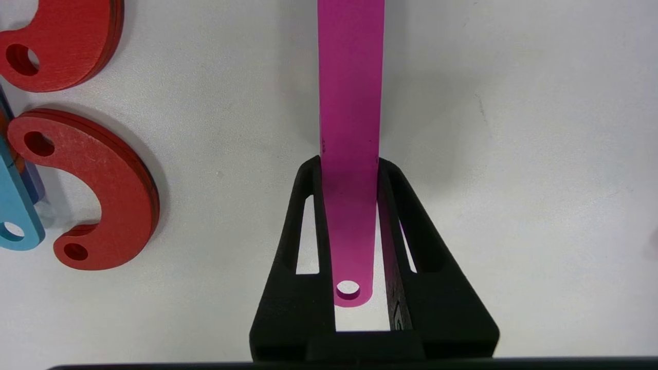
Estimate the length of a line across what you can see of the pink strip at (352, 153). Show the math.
Real size ≈ 1.9 cm
Edges: (321, 153), (378, 153)
Size in pixels = 378 - 321 = 57 px
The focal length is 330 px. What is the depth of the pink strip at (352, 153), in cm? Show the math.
Distance from the camera = focal length * real size / size in pixels = 330 * 1.9 / 57 = 11.0 cm
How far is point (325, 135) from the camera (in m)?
0.106
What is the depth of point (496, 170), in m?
0.136
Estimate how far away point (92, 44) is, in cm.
10.4
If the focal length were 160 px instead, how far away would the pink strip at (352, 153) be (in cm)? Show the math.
Distance from the camera = focal length * real size / size in pixels = 160 * 1.9 / 57 = 5.3 cm
